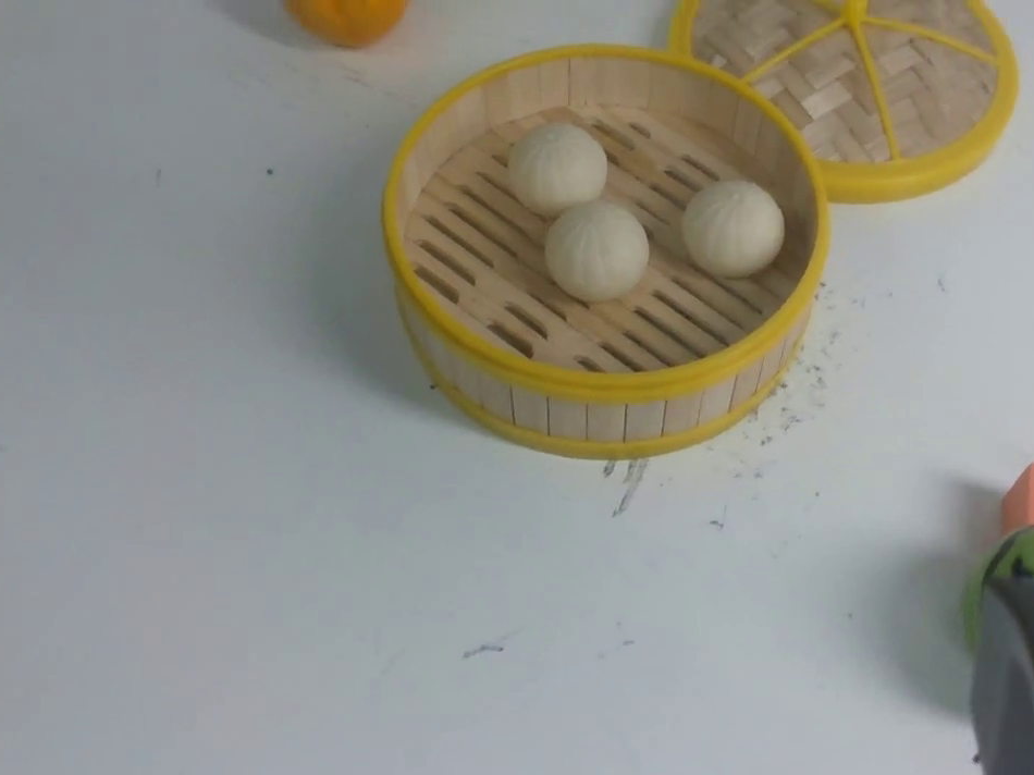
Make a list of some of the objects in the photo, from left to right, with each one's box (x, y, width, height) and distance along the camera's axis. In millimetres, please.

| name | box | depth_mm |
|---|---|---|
| bamboo steamer basket | [382, 45, 447, 414] | 491 |
| woven bamboo steamer lid | [669, 0, 350, 202] | 597 |

